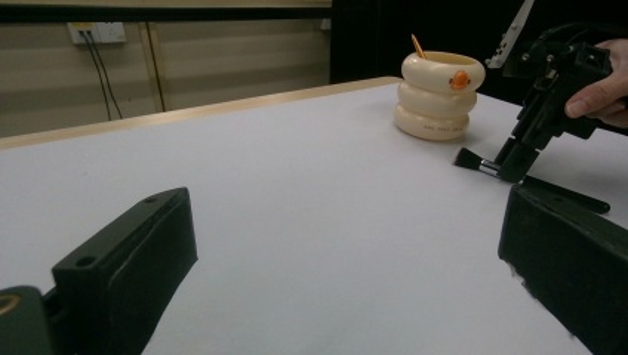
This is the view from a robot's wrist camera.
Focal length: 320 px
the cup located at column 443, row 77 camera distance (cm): 37.8
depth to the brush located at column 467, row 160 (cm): 36.8
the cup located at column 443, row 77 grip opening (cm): 10.0
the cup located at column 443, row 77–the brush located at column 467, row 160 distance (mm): 102
